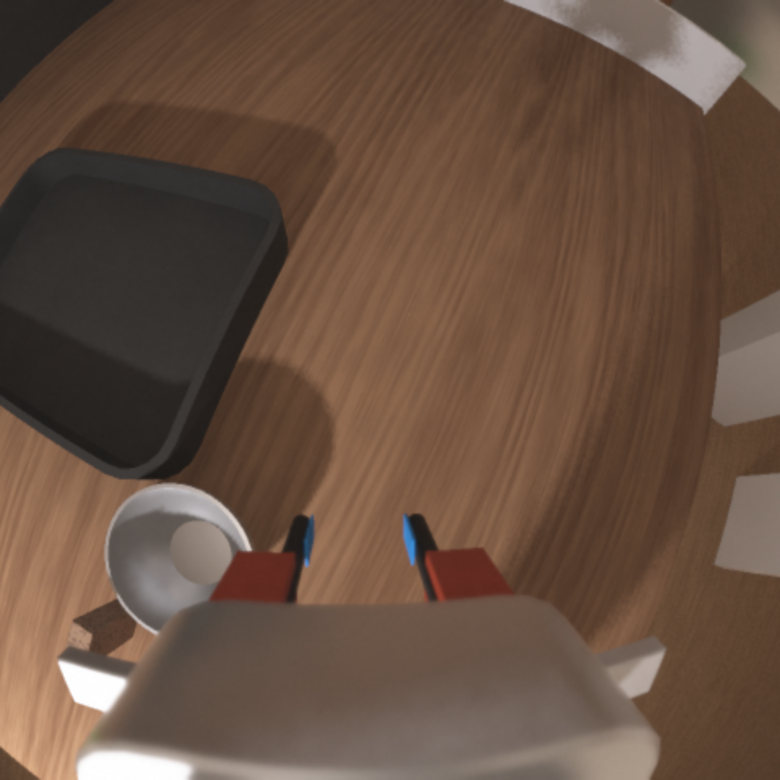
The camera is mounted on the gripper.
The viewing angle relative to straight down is 13°.
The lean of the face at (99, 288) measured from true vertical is 90°.
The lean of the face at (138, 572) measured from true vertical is 28°.
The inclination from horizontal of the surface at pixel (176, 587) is 45°.
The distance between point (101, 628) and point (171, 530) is 98 millimetres.
